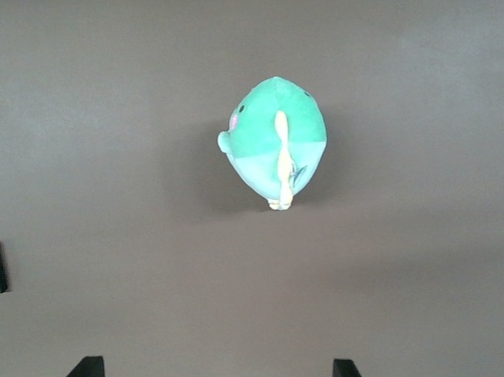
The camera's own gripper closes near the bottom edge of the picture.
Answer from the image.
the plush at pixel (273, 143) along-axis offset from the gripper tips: 23.3 cm
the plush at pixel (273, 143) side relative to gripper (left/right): right
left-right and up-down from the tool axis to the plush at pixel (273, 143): right 3.8 cm / up 11.6 cm
